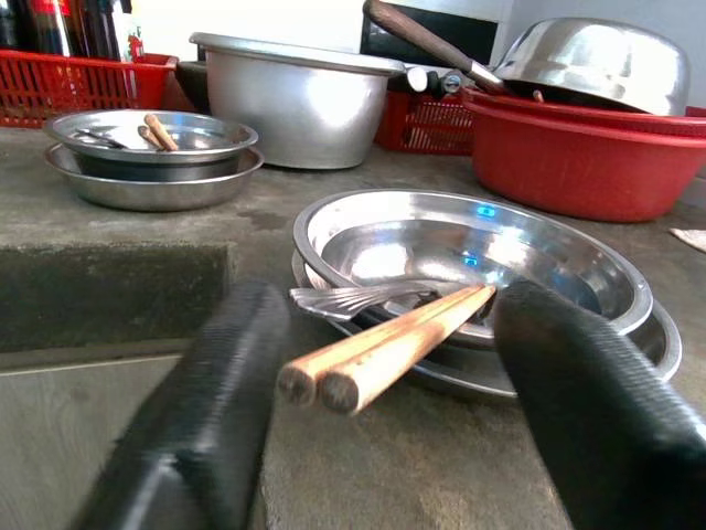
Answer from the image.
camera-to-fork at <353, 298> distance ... 14.3 centimetres
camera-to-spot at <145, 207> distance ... 32.5 centimetres
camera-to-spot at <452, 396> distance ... 18.8 centimetres
